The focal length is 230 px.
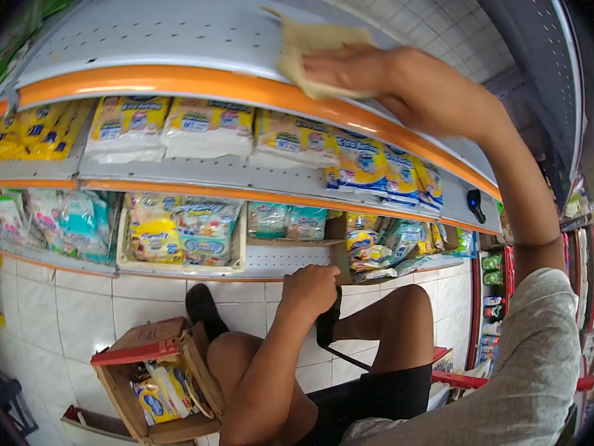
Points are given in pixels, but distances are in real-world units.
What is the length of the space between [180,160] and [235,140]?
10.1 centimetres

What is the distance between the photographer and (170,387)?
1.271 ft

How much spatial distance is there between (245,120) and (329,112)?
0.586ft

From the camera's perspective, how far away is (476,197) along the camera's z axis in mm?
730

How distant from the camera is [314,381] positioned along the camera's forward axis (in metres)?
0.80

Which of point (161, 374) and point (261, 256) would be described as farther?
point (261, 256)

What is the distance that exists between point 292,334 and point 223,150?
290 millimetres

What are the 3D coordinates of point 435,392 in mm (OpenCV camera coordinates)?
(670, 814, 707)

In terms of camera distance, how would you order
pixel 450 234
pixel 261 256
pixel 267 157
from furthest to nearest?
pixel 450 234, pixel 261 256, pixel 267 157

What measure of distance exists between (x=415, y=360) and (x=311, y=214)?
50.0 centimetres

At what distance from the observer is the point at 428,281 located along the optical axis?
1289 mm

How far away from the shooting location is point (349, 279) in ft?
2.26

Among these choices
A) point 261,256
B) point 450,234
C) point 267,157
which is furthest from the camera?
point 450,234

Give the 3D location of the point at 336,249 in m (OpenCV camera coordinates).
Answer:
(0.130, 0.087, 0.747)

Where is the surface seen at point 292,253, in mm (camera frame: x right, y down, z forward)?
(-14, 98, 734)

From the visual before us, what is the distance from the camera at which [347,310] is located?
0.92 m

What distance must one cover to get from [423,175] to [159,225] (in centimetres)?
67.5

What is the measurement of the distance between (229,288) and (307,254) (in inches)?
28.53

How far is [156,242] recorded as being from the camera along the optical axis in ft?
1.59

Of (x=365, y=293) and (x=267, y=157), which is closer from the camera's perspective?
(x=267, y=157)

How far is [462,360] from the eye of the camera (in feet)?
4.59

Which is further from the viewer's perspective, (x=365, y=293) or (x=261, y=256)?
(x=365, y=293)

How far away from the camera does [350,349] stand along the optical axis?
3.026 feet
